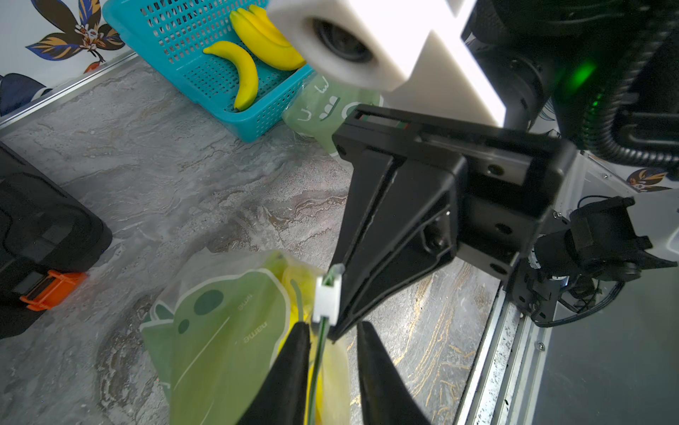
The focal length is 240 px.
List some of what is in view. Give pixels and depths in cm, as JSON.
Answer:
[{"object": "white slider", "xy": [327, 300], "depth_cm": 9.4}]

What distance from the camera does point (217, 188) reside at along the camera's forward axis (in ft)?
1.172

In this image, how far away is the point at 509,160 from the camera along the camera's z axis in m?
0.100

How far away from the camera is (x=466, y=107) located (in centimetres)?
10.5

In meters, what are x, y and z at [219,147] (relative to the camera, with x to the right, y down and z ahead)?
(-0.185, -0.081, 0.382)

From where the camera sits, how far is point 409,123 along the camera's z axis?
0.124 m

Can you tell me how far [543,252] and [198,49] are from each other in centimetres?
66.7

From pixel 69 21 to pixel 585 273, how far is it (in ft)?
2.679

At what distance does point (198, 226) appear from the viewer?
1.090ft

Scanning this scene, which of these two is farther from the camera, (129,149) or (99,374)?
(129,149)

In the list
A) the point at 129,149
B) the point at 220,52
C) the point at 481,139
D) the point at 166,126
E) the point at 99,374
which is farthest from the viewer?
the point at 220,52

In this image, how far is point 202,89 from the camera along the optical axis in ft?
1.353

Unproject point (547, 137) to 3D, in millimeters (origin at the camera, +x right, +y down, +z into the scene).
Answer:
(86, -24, 96)

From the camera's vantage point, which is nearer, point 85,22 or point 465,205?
point 465,205

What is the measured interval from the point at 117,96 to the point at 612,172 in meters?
0.973

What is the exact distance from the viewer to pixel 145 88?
39.6 cm

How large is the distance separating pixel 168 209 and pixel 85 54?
0.975 feet

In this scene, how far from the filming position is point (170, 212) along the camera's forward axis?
1.091 feet
